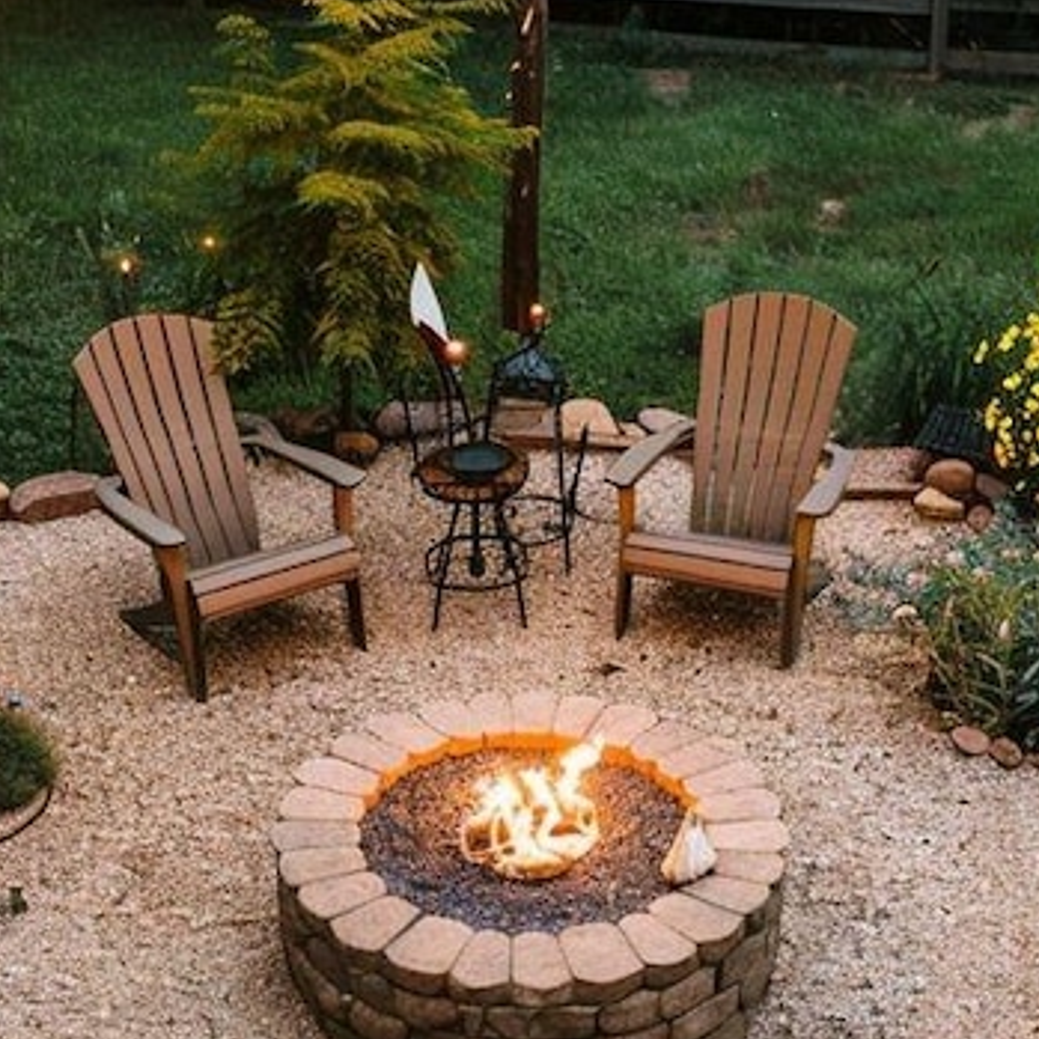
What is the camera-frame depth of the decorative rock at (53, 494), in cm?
733.6
